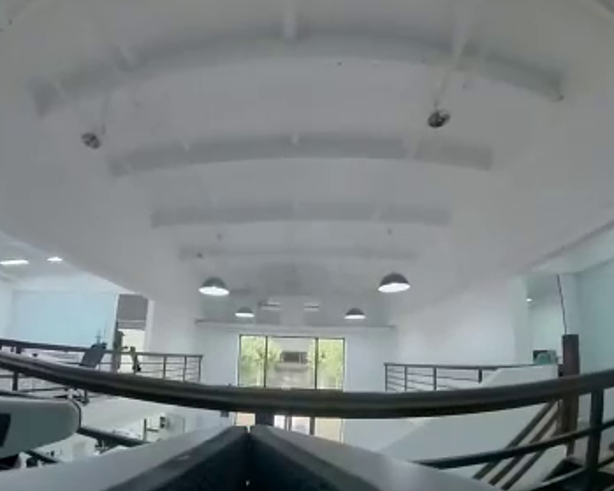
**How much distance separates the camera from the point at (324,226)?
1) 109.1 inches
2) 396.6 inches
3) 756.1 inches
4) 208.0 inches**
4

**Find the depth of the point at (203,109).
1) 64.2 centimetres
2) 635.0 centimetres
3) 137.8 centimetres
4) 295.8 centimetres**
4

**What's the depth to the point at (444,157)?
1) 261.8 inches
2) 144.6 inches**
2

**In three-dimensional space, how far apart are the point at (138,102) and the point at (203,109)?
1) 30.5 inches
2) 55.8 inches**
1

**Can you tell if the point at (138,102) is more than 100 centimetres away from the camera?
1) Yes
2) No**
1

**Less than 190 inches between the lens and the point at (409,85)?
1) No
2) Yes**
2

